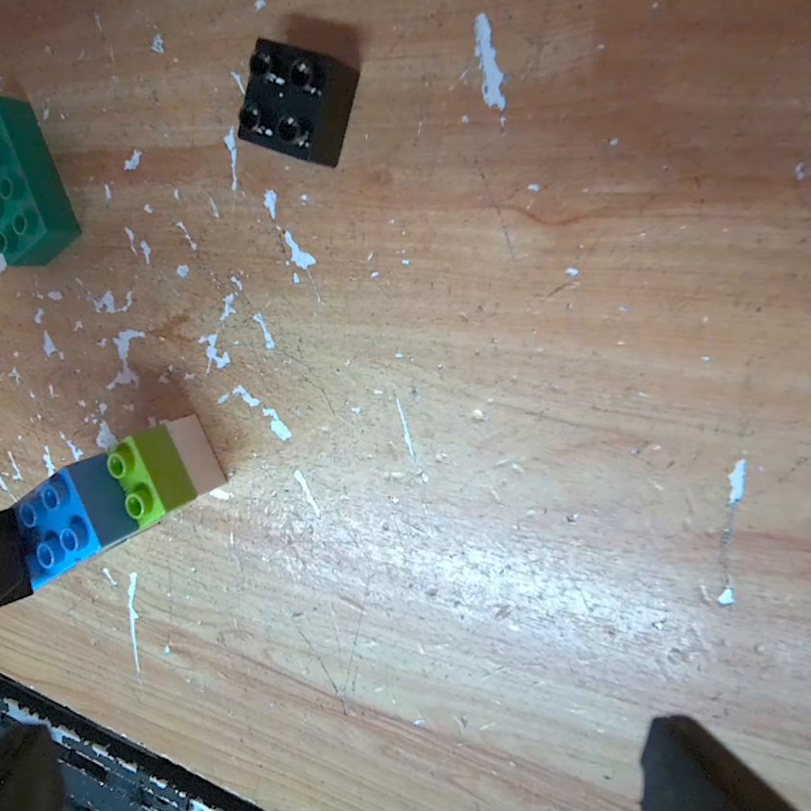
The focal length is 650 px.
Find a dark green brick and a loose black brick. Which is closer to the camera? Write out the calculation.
Dark green brick: at (16, 181), depth ~ 28.1 cm
Loose black brick: at (295, 103), depth ~ 21.5 cm
Depths: 21.5 < 28.1
Closer to the camera: loose black brick
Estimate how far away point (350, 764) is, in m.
0.270
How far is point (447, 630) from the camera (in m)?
0.239
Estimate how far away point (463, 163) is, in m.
0.212
